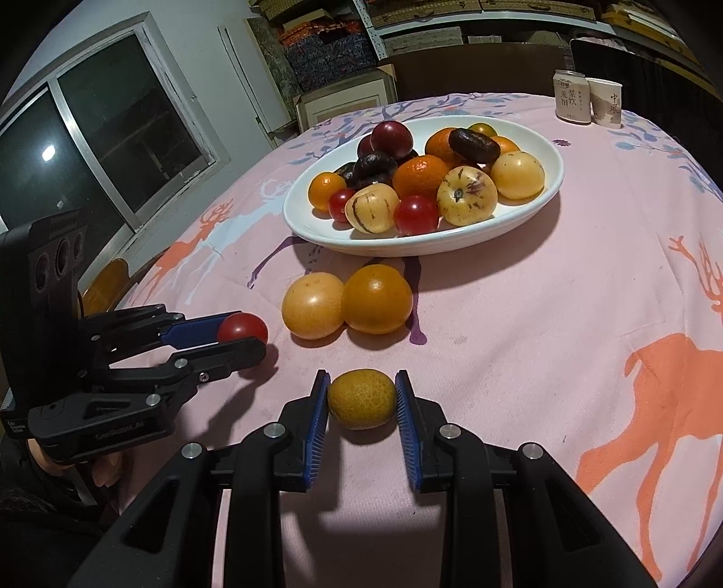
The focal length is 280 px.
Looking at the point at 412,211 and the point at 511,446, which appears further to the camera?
the point at 412,211

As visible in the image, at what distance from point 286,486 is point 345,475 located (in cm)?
5.7

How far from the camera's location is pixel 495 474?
0.204 feet

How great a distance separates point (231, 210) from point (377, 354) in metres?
0.36

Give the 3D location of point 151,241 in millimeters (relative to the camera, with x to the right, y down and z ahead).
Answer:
(-969, -306, 972)

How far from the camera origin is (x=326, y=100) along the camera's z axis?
3.976 ft

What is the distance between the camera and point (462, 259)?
17.1 centimetres

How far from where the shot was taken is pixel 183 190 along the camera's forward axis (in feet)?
3.50

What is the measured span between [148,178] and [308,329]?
1.43 m

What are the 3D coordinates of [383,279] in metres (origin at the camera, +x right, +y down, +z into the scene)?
(0.010, -0.014, 0.137)

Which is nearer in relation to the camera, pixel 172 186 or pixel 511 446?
pixel 511 446

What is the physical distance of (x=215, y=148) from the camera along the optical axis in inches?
44.67

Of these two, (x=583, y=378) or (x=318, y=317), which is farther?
(x=318, y=317)

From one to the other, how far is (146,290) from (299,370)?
332 mm

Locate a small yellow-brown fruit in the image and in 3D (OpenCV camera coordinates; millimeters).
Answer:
[361,397], at (-1, 34, 103)

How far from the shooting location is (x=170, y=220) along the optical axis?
1035mm

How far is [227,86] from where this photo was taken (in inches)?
39.21

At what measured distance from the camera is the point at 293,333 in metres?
0.16
